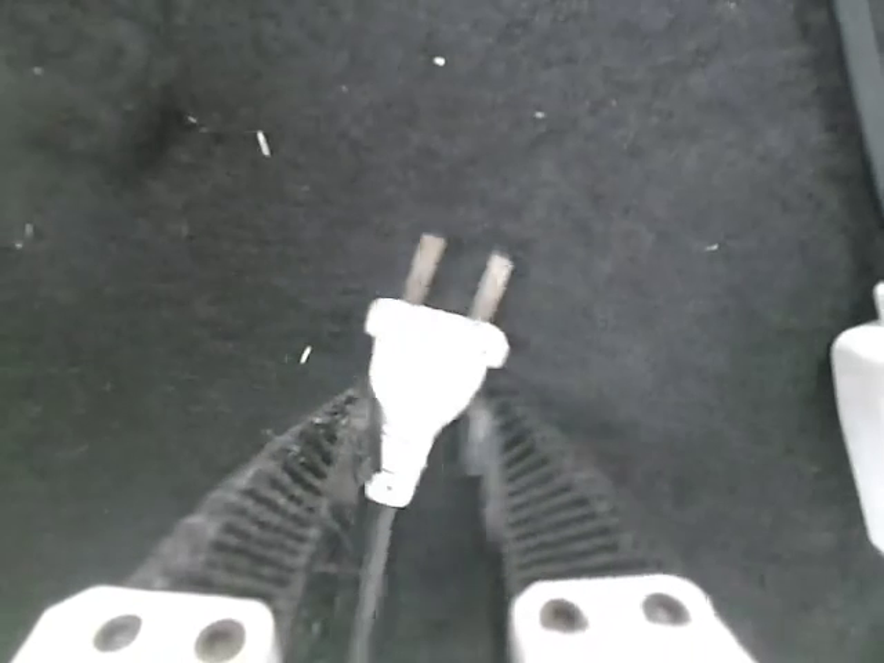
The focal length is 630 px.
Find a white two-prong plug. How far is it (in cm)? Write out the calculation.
Pixel: (434, 355)
Opposite edges: (369, 370), (485, 374)
Size in the image = √((485 - 369)² + (374 - 370)²) = 116 px
Physical size ≈ 2.1 cm
Distance from the camera = focal length × physical size / size in the image = 630 × 2.1 / 116 = 11.4 cm
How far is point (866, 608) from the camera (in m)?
0.132
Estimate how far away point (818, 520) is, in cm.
12.7
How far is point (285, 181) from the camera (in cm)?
11.4
